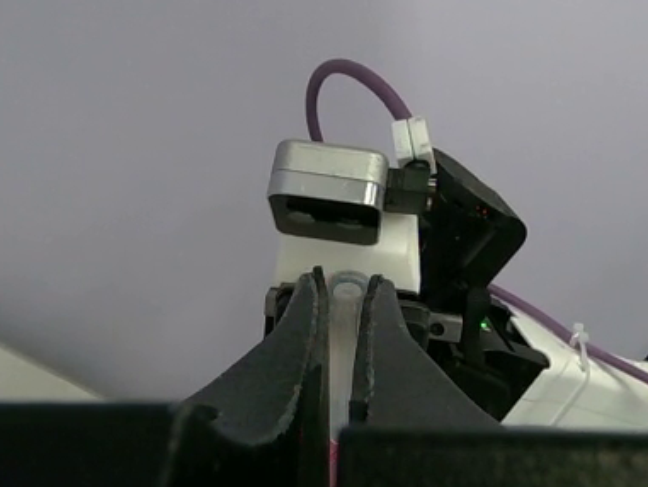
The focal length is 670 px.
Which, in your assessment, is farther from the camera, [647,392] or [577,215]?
[577,215]

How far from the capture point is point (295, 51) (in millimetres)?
710

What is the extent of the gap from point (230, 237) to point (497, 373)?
474mm

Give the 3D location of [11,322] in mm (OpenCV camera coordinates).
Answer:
(-381, 96, 851)

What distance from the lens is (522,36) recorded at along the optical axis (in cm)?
69.0

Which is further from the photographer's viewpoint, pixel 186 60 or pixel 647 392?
pixel 186 60

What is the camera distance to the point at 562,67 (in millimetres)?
698

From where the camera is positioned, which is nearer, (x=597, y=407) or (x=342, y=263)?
(x=342, y=263)

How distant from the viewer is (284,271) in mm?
282

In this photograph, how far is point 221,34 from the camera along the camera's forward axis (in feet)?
2.327

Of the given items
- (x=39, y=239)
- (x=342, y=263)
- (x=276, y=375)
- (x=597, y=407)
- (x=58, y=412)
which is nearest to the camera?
(x=58, y=412)

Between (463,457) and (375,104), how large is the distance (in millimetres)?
709

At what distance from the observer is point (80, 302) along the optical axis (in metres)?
0.835

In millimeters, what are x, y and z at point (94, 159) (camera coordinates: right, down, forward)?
(-257, -96, 769)

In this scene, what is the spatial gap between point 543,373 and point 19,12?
0.642 m

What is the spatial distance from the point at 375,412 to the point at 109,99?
72.9 cm

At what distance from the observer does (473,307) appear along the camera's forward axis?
355mm

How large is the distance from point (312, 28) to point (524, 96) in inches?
9.57

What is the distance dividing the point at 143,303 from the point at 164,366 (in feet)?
0.290

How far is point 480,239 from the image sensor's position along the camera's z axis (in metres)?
0.340

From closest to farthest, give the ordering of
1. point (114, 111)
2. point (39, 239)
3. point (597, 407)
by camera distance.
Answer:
point (597, 407)
point (114, 111)
point (39, 239)

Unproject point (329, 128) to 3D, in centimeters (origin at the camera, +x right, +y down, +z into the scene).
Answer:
(0.7, -12.7, 73.5)

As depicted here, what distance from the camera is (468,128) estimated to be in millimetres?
729
